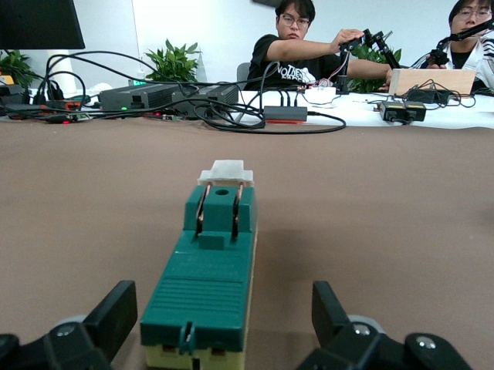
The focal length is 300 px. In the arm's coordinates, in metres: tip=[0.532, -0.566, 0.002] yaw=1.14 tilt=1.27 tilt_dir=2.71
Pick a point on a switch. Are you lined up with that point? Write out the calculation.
Switch: pixel (206, 274)
Going straight down, the gripper lands at: (230, 301)
Gap right in the image: about -0.011 m
Gap up in the image: about -0.007 m, after correcting for the viewing angle (in raw pixels, the point is above the landing spot)
Image right, in the arm's axes = (cos(yaw), sin(yaw)) = (cos(1.14), sin(1.14)) = (0.418, 0.909)
Image up, in the arm's axes = (-sin(yaw), cos(yaw)) = (-0.909, 0.418)
Move = gap right * image right + gap up * image up = -0.011 * (0.418, 0.909) + (-0.007) * (-0.909, 0.418) = (0.002, -0.013) m
Target = tip + move = (0.532, -0.566) + (0.002, -0.013) = (0.534, -0.579) m
Length of the move = sqrt(0.002^2 + (-0.013)^2) = 0.013 m
Lined up (within 0.02 m)? 0.013 < 0.02, so yes
